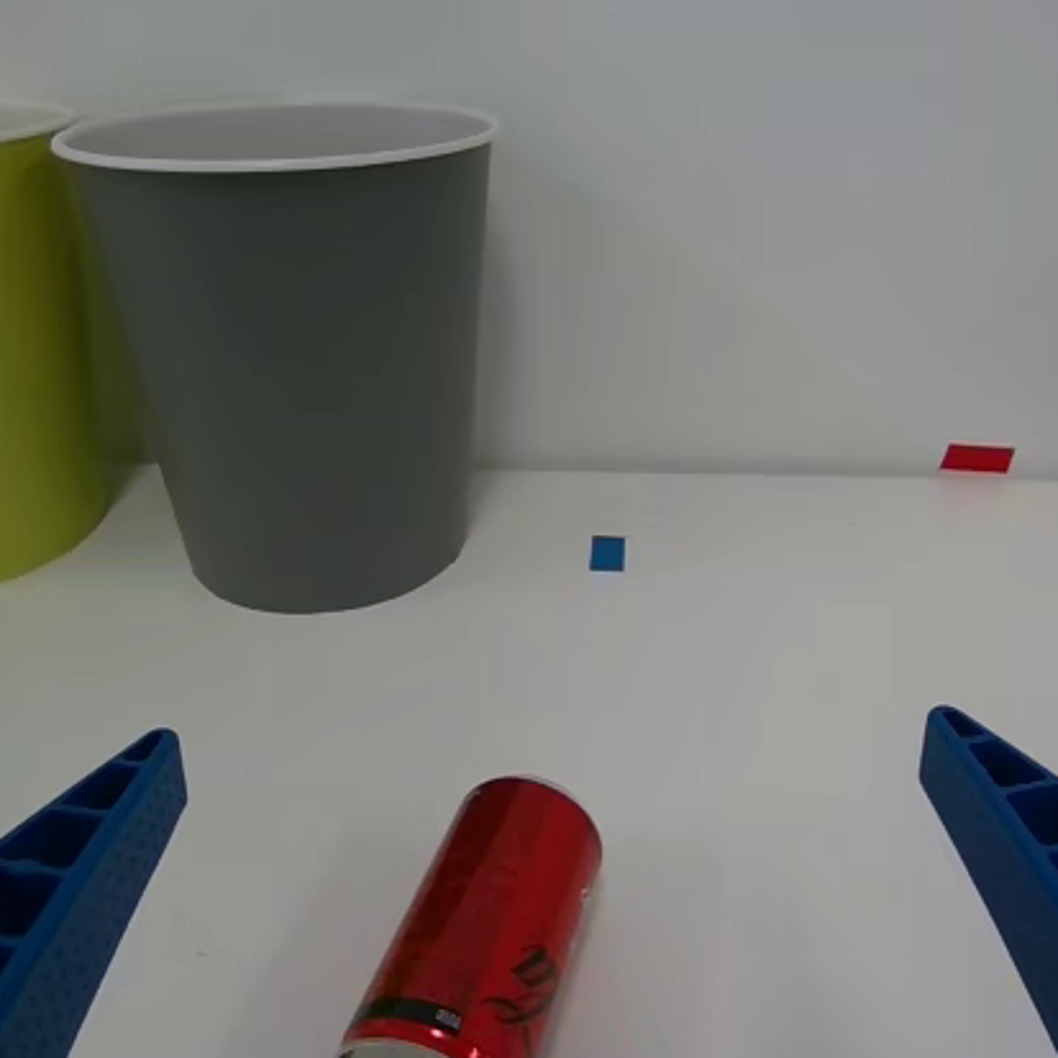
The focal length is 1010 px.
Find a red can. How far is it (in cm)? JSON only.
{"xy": [444, 1051], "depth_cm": 25.7}
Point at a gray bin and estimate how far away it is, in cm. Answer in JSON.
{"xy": [303, 334], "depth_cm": 43.4}
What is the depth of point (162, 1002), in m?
0.321
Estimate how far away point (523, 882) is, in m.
0.306
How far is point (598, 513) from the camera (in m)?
0.610
